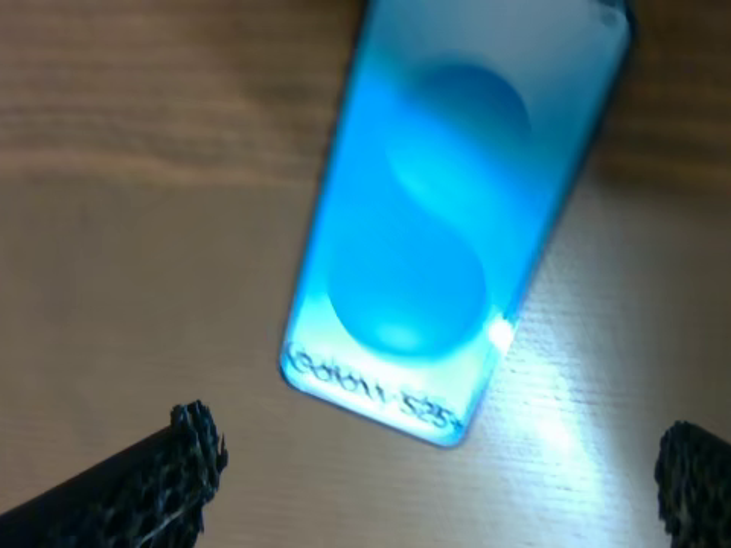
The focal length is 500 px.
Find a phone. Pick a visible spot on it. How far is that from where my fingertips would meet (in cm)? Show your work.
Where the fingertips would meet: pixel (433, 449), depth ~ 9.5 cm
Phone: pixel (483, 75), depth ~ 14.7 cm
Forward = object depth - fingertip depth = 14.7 - 9.5 = 5.2 cm
Right of the fingertips ~ 1.4 cm
Down from the fingertips ~ -9.3 cm
Distance = sqrt(forward**2 + right**2 + down**2) = sqrt(5.2**2 + 1.4**2 + (-9.3)**2) = 10.7 cm
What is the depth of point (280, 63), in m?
0.163
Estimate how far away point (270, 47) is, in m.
0.162
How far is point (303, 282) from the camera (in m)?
0.179
